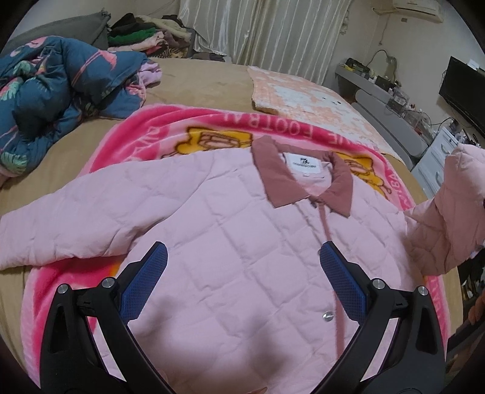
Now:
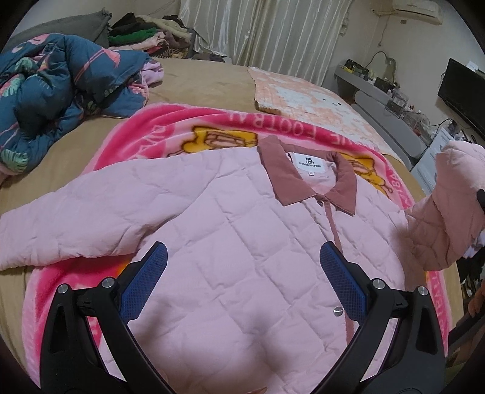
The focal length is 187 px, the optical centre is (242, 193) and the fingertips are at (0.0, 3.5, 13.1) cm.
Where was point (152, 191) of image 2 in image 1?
[145, 193]
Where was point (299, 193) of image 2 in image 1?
[292, 195]
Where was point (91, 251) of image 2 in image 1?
[84, 252]
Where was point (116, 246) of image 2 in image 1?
[108, 247]
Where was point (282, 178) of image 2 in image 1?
[275, 179]
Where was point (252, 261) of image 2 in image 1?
[240, 263]
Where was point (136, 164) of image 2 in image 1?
[131, 166]
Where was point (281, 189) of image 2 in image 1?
[273, 191]
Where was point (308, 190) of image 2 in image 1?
[301, 191]
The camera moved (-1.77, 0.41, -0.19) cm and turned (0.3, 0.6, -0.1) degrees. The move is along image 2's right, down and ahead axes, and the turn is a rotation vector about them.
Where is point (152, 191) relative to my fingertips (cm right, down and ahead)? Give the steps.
Same point in image 1: (145, 193)
Lens distortion: too large to triangulate
Estimated depth ≈ 25.2 cm
Right of the camera ≈ -13.1 cm
Down from the camera ≈ -0.3 cm
Offset = (right, down, depth) − fingertips = (-13.1, -0.3, 25.2) − (0.0, 3.5, 13.1) = (-13.1, -3.8, 12.1) cm
Between the fingers? no
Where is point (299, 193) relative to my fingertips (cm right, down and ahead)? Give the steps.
Same point in image 1: (292, 195)
Lens distortion: small
Without the rotation = (292, 195) rotated by (-0.3, -0.6, 0.1) degrees = (290, 196)
Disparity in x = 290 − 299 = -9 px, too small to triangulate
Estimated depth ≈ 32.3 cm
Right of the camera ≈ 10.2 cm
Down from the camera ≈ 0.1 cm
Offset = (right, down, depth) − fingertips = (10.2, 0.1, 32.3) − (0.0, 3.5, 13.1) = (10.2, -3.4, 19.2) cm
Between the fingers? no
